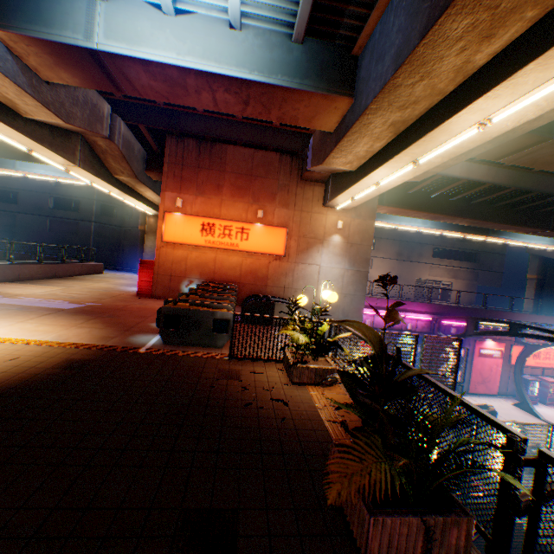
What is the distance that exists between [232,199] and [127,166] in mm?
6356

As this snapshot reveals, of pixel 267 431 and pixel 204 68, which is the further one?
pixel 204 68

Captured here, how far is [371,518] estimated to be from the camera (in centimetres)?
240

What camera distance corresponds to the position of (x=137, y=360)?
251 inches

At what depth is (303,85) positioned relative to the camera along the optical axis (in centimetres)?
802

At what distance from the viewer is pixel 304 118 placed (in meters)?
9.49

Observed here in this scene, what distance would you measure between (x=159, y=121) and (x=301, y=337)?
14.6 metres

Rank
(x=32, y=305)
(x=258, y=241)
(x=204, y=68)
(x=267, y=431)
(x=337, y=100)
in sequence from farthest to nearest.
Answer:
(x=258, y=241) → (x=32, y=305) → (x=337, y=100) → (x=204, y=68) → (x=267, y=431)

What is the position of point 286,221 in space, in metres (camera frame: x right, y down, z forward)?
(0.57, -3.20, 15.85)

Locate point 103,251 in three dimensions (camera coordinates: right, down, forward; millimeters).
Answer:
(-24397, -3590, 38938)

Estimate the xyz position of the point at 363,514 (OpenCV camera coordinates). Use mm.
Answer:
(779, 2150, 2506)

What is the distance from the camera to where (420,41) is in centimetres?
496

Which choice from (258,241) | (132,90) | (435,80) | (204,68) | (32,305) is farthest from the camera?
(258,241)

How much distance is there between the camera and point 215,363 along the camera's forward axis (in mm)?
6707

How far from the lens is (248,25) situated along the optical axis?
25.4ft

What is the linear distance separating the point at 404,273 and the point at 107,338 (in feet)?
143

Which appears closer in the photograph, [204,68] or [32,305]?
[204,68]

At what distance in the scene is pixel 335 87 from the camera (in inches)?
320

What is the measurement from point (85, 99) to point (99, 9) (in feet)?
15.8

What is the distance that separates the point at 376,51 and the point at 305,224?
9.48 meters

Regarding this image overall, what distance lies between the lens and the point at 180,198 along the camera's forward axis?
15086mm

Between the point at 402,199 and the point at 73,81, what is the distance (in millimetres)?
19488
